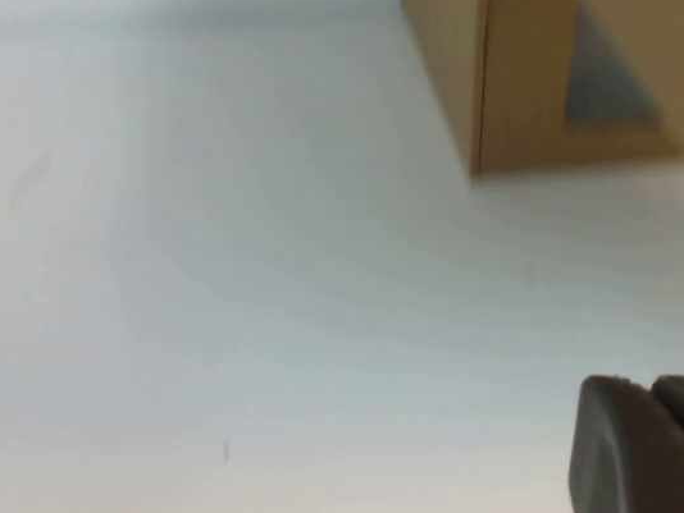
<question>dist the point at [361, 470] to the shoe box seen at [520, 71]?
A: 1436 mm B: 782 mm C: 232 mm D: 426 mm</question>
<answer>C</answer>
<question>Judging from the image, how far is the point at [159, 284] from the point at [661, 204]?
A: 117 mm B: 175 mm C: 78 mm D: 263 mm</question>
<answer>D</answer>
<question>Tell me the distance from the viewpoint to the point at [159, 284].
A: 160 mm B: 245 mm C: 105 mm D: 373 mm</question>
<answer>D</answer>
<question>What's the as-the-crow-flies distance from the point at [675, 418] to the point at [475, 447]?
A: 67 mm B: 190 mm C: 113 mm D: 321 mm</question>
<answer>B</answer>
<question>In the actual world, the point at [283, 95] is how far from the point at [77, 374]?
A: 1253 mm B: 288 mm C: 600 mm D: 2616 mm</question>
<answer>B</answer>
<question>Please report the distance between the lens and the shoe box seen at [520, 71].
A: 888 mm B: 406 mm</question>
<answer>B</answer>
